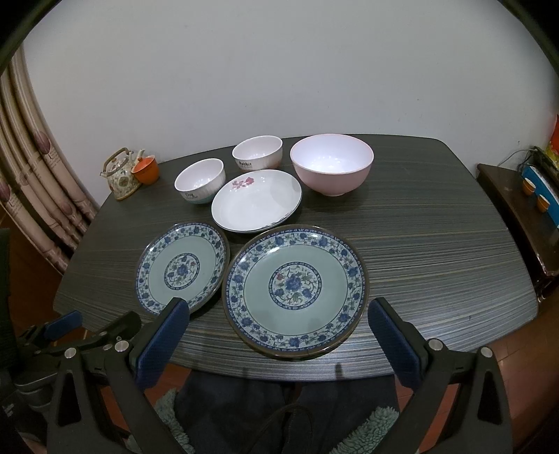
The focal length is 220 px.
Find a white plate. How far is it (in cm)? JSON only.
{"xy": [255, 202], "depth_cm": 41.7}
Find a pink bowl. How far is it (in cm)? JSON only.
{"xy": [332, 164], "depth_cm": 41.8}
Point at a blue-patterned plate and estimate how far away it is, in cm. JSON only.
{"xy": [296, 287], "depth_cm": 28.6}
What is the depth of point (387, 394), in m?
0.181
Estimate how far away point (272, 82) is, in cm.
46.2
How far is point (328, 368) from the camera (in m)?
0.216
